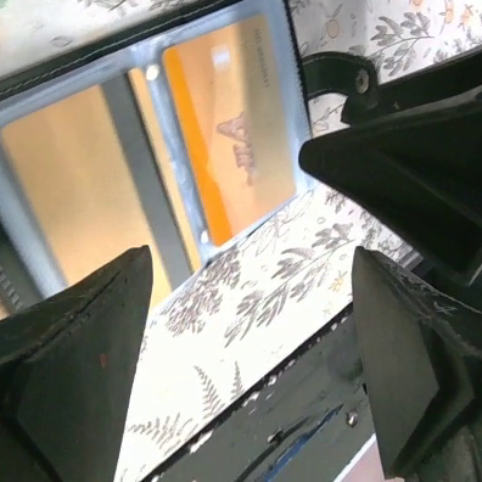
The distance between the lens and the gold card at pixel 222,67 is 8.1 in.
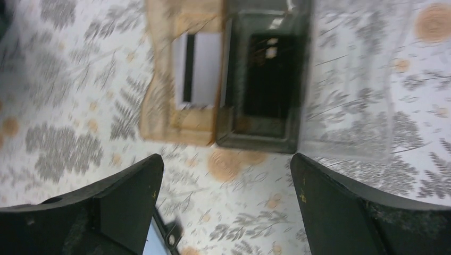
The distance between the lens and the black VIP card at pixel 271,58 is 10.6 in.
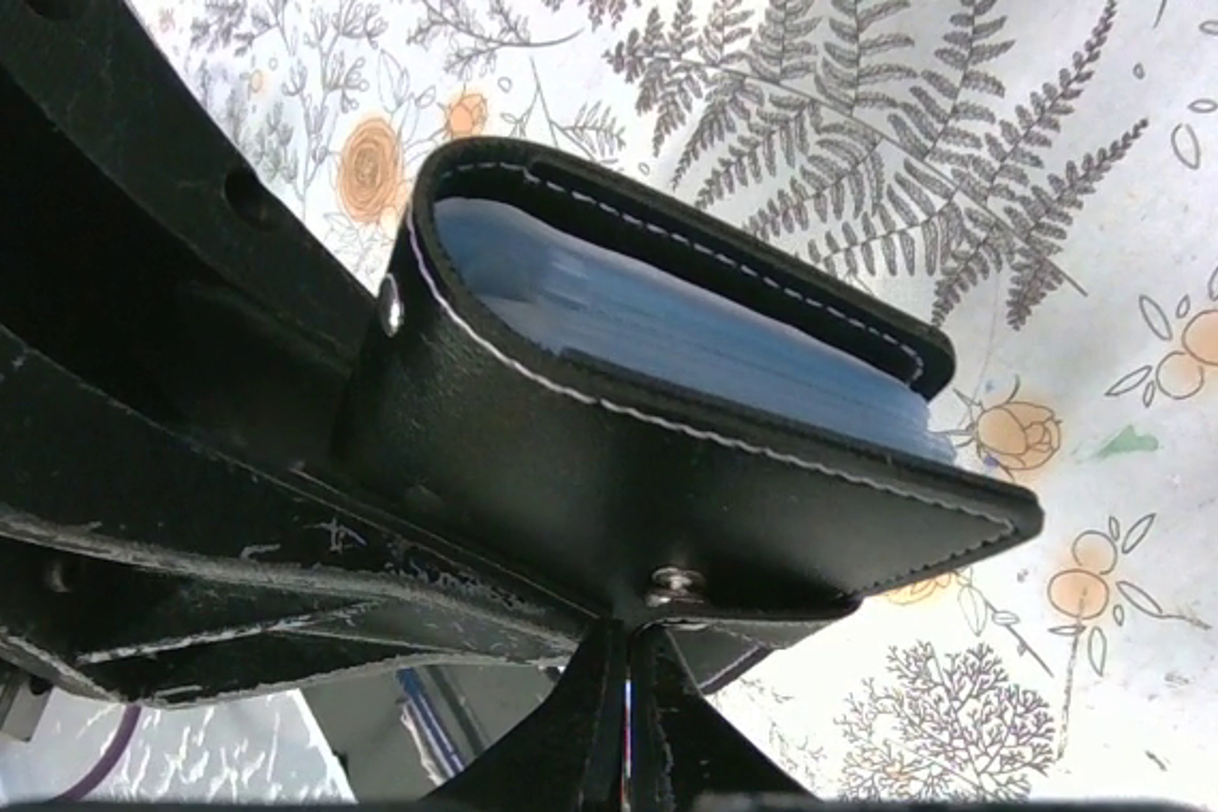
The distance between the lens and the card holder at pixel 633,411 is 3.6 in.
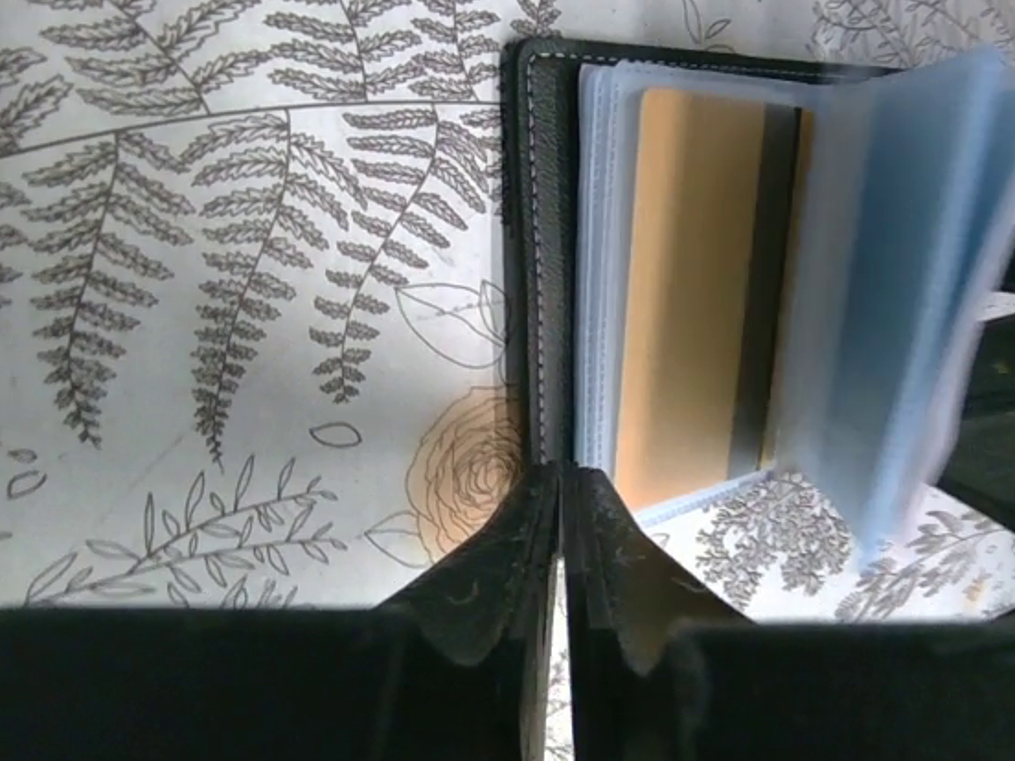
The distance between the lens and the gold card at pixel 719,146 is 6.5 in.
